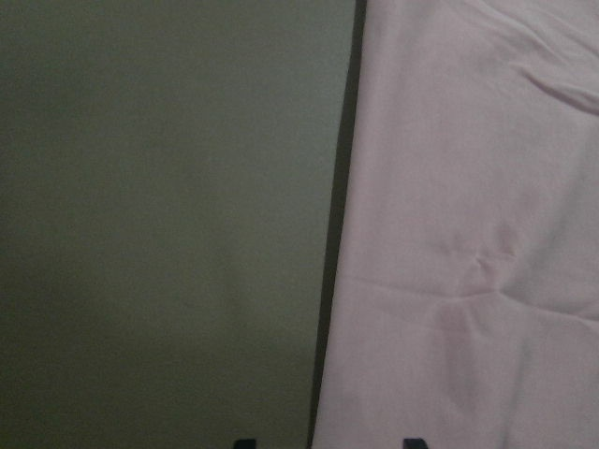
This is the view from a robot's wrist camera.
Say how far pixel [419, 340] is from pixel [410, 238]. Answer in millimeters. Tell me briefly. Measured point to point, pixel [419, 340] and pixel [410, 238] are 44 millimetres apart.
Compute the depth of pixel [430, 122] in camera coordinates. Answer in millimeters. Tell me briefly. Pixel [430, 122] has a depth from the camera of 209 millimetres.
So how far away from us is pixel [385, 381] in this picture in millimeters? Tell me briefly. Pixel [385, 381] sits 178 millimetres from the camera.
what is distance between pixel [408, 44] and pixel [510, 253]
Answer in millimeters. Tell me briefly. The 3D distance between pixel [408, 44] and pixel [510, 253] comes to 113 millimetres.
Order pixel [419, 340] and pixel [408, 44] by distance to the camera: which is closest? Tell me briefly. The nearer to the camera, of pixel [419, 340] and pixel [408, 44], is pixel [419, 340].
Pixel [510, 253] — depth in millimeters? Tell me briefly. In this image, the depth of pixel [510, 253] is roughly 206 millimetres.
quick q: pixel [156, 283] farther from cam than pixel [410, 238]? No.
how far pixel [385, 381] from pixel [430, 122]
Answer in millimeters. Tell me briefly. The distance separating pixel [385, 381] and pixel [430, 122] is roughly 121 millimetres.
